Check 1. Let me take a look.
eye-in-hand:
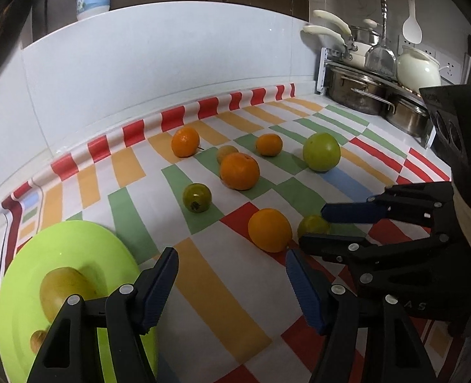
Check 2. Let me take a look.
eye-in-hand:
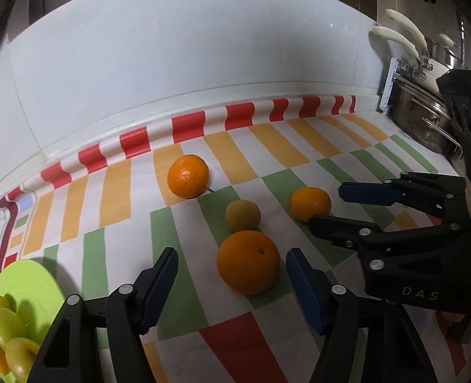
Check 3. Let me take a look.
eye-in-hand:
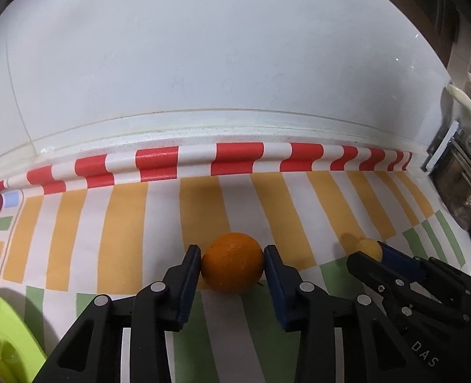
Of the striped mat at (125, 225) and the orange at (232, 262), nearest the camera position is the orange.
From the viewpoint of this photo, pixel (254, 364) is 0.090 metres away.
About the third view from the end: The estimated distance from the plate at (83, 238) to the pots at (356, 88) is 0.647 metres.
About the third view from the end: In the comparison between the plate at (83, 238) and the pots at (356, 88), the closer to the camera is the plate.
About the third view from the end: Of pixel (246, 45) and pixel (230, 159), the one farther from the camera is pixel (246, 45).
